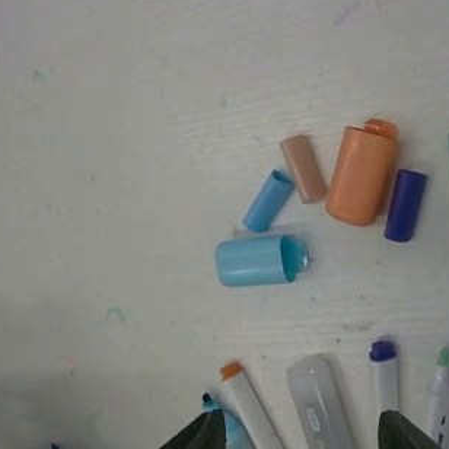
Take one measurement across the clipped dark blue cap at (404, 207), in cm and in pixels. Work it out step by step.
Real span ≈ 3.0 cm
Opposite edges: (397, 240), (413, 170)
Span in the image = √((413 − 397)² + (240 − 170)²) = 72 px
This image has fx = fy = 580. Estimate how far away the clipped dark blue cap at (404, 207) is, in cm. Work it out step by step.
Depth = focal length × real span ÷ span in the image = 580 × 3.0 ÷ 72 = 24.2 cm
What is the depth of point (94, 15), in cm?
30.4
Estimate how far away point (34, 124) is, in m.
0.34
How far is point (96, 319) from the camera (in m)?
0.36
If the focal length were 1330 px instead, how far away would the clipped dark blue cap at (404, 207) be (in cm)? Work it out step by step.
Depth = focal length × real span ÷ span in the image = 1330 × 3.0 ÷ 72 = 55.4 cm
